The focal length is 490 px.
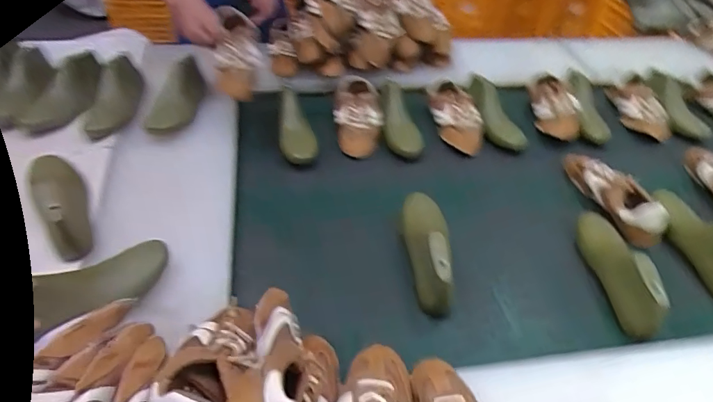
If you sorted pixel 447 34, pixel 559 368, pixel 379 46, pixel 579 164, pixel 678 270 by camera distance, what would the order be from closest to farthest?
pixel 559 368 < pixel 678 270 < pixel 579 164 < pixel 379 46 < pixel 447 34

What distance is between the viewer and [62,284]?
0.638 meters

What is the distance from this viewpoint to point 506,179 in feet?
3.602

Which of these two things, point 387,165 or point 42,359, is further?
point 387,165

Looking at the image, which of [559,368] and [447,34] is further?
[447,34]

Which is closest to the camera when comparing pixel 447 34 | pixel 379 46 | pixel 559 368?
pixel 559 368

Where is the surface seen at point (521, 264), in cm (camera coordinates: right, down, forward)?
(32.1, 12.4, 94.9)

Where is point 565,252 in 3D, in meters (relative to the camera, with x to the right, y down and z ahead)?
(0.410, 0.102, 0.956)

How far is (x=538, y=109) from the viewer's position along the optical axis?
1241 millimetres

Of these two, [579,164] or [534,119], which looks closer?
[579,164]

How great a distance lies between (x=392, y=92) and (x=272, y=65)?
0.317 meters

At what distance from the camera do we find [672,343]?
0.738 metres

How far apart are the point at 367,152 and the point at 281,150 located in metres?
0.201

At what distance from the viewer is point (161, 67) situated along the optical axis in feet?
3.661

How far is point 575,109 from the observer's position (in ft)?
3.988

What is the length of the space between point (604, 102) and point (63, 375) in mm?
1400

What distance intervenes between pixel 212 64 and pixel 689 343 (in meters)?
1.040

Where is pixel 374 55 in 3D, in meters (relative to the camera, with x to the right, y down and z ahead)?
(0.046, -0.381, 1.275)

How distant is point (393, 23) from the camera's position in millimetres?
1287

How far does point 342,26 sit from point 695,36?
1197 millimetres

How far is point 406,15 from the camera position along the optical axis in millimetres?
1277

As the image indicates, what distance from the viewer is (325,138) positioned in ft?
3.783

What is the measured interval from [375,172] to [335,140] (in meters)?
0.148
